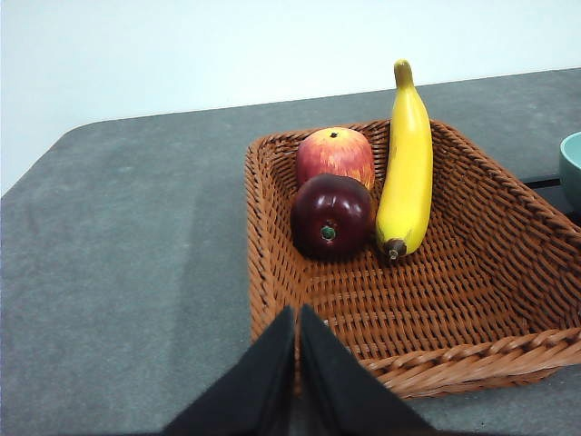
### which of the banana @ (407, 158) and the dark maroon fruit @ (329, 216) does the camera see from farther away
banana

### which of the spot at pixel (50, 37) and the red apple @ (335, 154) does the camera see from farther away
spot at pixel (50, 37)

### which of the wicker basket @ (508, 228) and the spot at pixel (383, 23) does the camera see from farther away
spot at pixel (383, 23)

